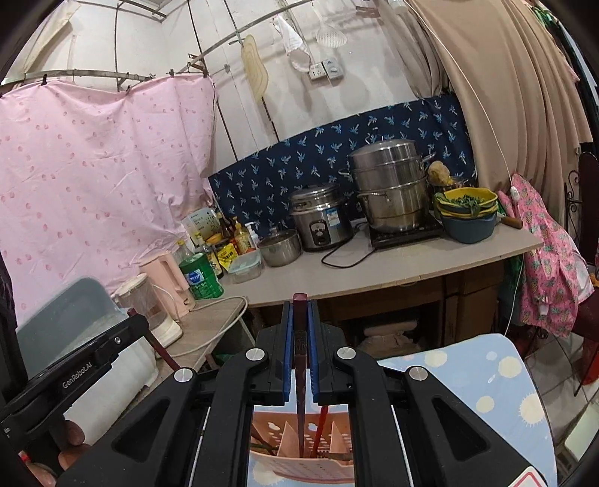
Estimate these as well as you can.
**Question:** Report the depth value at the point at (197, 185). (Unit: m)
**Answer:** Approx. 1.157 metres

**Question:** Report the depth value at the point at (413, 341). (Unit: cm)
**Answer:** Approx. 109.5 centimetres

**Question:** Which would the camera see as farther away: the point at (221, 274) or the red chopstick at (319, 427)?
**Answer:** The point at (221, 274)

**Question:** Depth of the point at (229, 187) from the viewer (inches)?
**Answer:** Approx. 49.9 inches

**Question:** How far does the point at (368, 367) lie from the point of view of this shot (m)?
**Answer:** Approx. 0.068 metres

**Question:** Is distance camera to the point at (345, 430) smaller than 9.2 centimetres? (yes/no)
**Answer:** No

